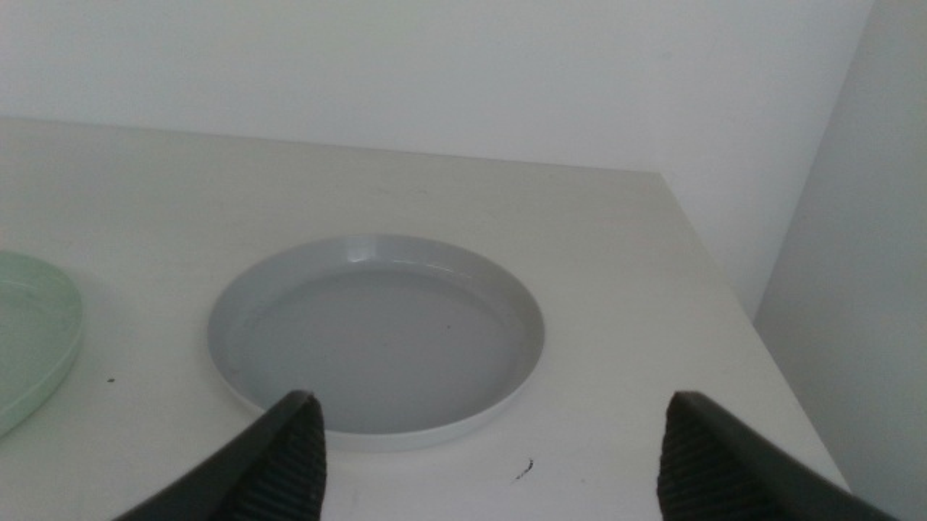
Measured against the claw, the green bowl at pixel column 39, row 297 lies left.
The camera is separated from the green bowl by 39 cm.
